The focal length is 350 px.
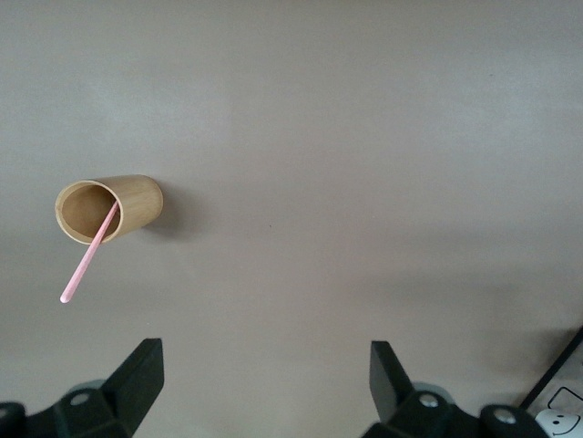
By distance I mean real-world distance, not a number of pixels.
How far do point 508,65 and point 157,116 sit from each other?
1.668 feet

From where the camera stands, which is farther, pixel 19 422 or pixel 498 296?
pixel 498 296

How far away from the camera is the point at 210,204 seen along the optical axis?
1.774 feet

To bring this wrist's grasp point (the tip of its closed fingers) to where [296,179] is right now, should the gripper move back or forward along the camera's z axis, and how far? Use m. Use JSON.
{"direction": "forward", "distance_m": 0.366}

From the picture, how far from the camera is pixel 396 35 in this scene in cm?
48.7

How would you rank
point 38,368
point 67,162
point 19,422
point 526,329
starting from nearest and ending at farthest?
point 19,422, point 67,162, point 526,329, point 38,368

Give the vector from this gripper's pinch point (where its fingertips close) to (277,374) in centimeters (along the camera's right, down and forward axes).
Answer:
(-1.7, 20.1, 43.2)

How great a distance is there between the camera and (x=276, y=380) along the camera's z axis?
0.598 m

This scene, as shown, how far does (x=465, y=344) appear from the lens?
576 millimetres

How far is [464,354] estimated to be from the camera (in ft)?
1.901

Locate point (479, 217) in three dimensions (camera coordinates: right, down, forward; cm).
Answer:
(28.3, -0.4, 53.4)

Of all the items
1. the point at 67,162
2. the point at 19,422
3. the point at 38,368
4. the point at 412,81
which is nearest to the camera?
the point at 19,422

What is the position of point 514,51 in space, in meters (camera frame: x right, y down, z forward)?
(0.308, -0.235, 0.487)

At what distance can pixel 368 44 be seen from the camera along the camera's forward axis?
490 millimetres

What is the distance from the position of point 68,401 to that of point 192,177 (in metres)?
0.453

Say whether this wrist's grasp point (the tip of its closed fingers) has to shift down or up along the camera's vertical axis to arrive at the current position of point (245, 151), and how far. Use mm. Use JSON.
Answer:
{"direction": "up", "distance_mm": 163}

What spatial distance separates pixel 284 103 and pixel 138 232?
0.300 metres

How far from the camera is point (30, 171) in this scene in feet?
1.763

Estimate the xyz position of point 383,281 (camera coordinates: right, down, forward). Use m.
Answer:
(0.143, 0.097, 0.558)

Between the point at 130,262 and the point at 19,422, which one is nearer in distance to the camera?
the point at 19,422

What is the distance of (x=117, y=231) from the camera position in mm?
420

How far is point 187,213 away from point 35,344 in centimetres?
35.9

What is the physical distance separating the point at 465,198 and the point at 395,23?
27.1 centimetres

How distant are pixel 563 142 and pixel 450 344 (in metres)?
0.351

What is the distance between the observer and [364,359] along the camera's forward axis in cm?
58.5

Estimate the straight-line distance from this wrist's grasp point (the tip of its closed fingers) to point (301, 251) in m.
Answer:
0.389
